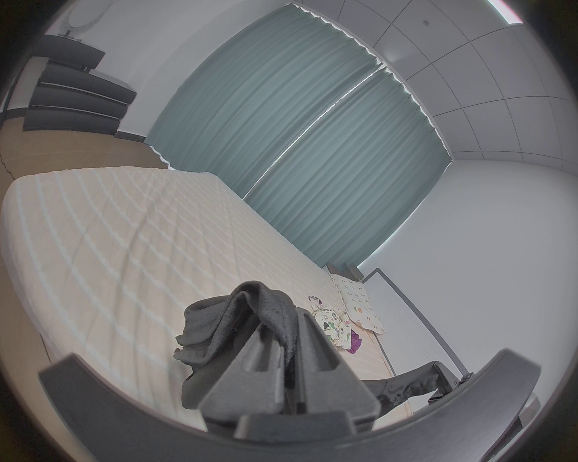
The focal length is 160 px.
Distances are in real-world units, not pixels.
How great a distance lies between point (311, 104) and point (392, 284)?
210.2 cm

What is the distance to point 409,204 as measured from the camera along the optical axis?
1.748m

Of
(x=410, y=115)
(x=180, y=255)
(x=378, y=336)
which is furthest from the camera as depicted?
(x=410, y=115)

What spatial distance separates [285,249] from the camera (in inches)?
49.75

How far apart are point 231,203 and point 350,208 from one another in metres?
1.346

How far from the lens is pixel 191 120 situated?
141.0 cm

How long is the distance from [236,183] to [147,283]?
1.559 meters

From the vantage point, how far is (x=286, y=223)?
1.831 meters

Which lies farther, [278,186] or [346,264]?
[346,264]

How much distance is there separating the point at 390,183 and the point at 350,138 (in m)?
0.741

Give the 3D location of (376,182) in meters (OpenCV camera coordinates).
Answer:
(1.074, -0.579, 1.677)

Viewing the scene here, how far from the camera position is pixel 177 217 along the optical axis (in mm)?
545

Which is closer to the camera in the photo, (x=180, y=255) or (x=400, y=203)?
(x=180, y=255)

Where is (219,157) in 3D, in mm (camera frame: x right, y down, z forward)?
(-772, -830, 1577)

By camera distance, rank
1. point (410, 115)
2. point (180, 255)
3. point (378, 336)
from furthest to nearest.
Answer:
1. point (410, 115)
2. point (378, 336)
3. point (180, 255)

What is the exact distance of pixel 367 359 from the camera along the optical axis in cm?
75.2

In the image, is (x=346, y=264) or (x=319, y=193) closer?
(x=319, y=193)

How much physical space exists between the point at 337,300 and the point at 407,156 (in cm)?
192.8

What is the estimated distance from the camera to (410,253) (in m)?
1.440

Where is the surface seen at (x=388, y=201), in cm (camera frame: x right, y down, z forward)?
(128.2, -37.7, 174.5)

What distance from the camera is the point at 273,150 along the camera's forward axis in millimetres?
1571

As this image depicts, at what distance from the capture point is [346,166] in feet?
5.337

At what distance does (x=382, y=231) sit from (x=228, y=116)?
2348 mm
